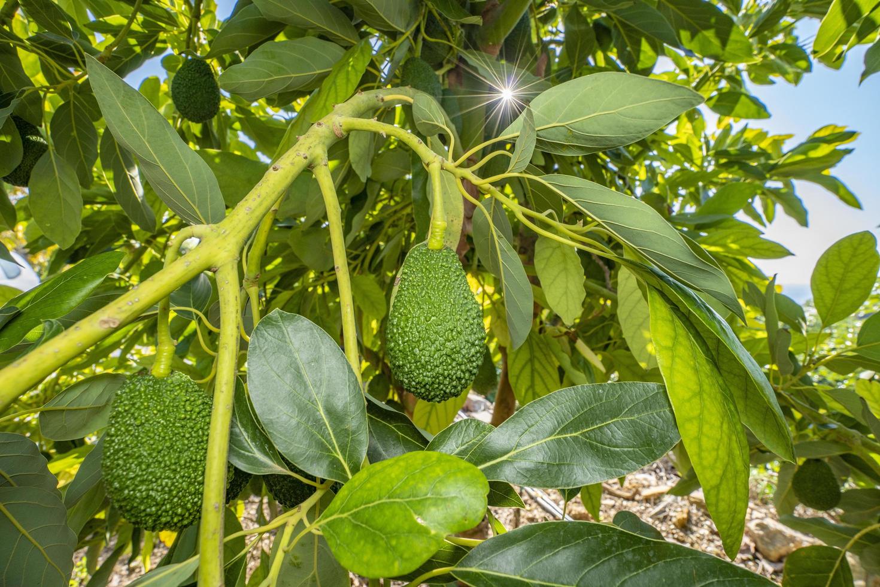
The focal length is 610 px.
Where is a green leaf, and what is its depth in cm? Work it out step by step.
Pixel: (703, 417)
Edge pixels: (655, 290), (735, 554)
Size in pixels = √((735 − 655)² + (554 − 290)²) = 276 px
Actual size ≈ 15.7 cm
Distance from the camera = focal length × actual size / size in pixels = 610 × 15.7 / 276 = 34.7 cm
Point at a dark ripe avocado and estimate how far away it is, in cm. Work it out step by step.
Pixel: (434, 326)
Edge pixels: (426, 245), (438, 399)
Size in pixels = √((438 − 426)² + (399 − 245)²) = 154 px
Actual size ≈ 10.7 cm
Distance from the camera = focal length × actual size / size in pixels = 610 × 10.7 / 154 = 42.4 cm
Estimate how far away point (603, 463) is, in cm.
36.1
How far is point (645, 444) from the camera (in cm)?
35.8
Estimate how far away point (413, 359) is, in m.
0.414
